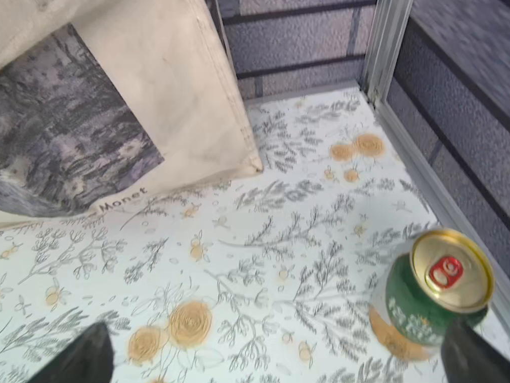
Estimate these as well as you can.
**Question:** How far do I shift left or right to line up with the green can seen at <433, 296>?
[1] 10.1 centimetres to the left
[2] 10.1 centimetres to the right
**Answer:** 2

**Question:** What advance is still needed to bring the fingertips level with the cloth tote bag seen at <56, 94>?
[1] 22.9 centimetres
[2] 33.0 centimetres
[3] 15.9 centimetres
**Answer:** 3

**Question:** Relative to where the hand is now, is the cloth tote bag seen at <56, 94> left or right?
[1] left
[2] right
**Answer:** 1

**Question:** How far does the hand have to reach forward to get level with the green can seen at <433, 296>?
[1] 9.2 centimetres
[2] 5.2 centimetres
**Answer:** 1

**Question:** What's the vertical misalignment between the gripper heading and the cloth tote bag seen at <56, 94>, seen in the wrist cam? Measure in cm.
**Answer:** 1.4 centimetres up

